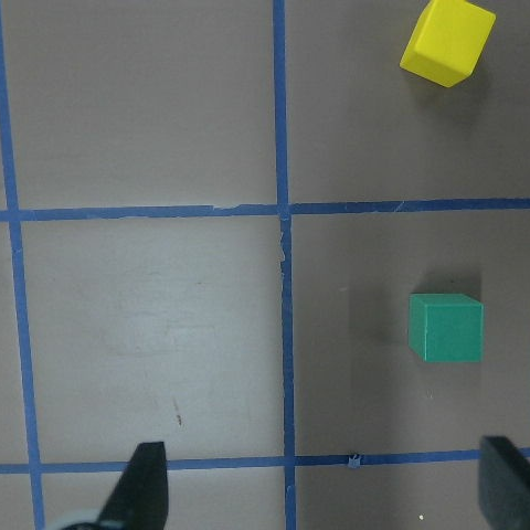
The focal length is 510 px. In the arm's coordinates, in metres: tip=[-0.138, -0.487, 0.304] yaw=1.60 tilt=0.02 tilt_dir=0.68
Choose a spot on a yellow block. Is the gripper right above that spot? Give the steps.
Yellow block: at (451, 32)
Where the gripper would land: (288, 287)
Offset right in the picture ≈ 0.124 m
Offset up in the picture ≈ 0.204 m
Picture right, in the arm's axes = (cos(yaw), sin(yaw)) = (cos(1.60), sin(1.60)) = (-0.029, 1.000)
Picture up, in the arm's axes = (-sin(yaw), cos(yaw)) = (-1.000, -0.029)
Move = offset right × picture right + offset up × picture up = 0.124 × (-0.029, 1.000) + 0.204 × (-1.000, -0.029) = (-0.208, 0.118) m
Target = tip + move = (-0.138, -0.487) + (-0.208, 0.118) = (-0.346, -0.369) m
Distance to move = √((-0.208)² + 0.118²) = 0.239 m
Lined up (within 0.02 m)? 0.239 ≥ 0.02, so no
